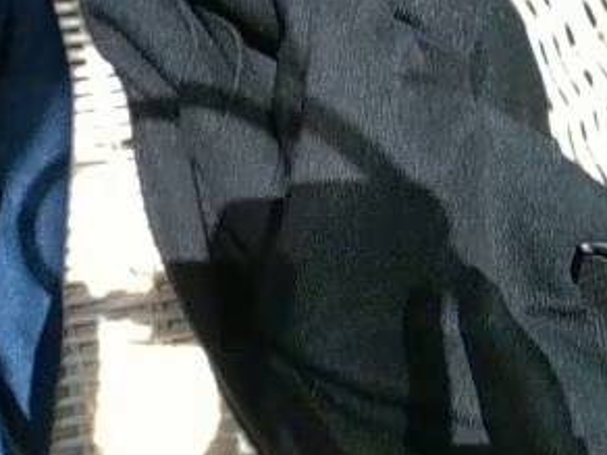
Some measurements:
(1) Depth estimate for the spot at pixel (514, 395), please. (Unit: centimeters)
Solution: Depth: 17.9 centimetres.
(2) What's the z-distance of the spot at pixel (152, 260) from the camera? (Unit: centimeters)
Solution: Its depth is about 22.9 centimetres.
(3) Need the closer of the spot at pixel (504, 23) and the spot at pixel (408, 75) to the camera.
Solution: The spot at pixel (408, 75).
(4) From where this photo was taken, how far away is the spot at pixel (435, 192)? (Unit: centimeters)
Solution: 17.3 centimetres, roughly.
